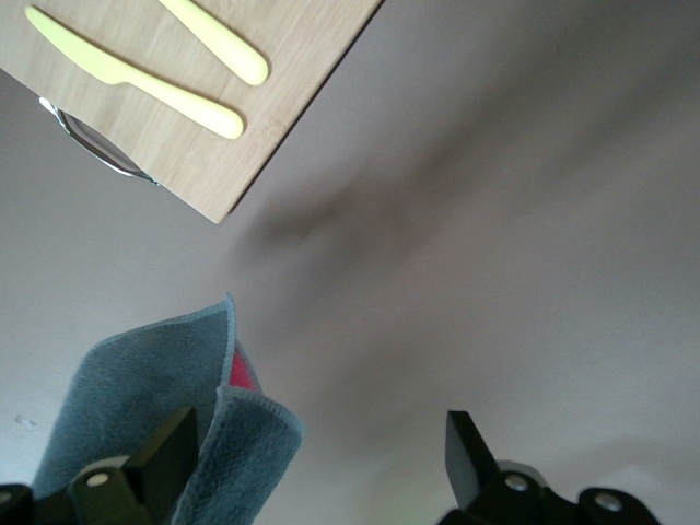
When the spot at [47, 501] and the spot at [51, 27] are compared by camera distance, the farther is the spot at [51, 27].
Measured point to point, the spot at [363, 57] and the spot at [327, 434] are 43.3 centimeters apart.
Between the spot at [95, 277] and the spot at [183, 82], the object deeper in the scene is the spot at [95, 277].
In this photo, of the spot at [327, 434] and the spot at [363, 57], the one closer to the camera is the spot at [363, 57].
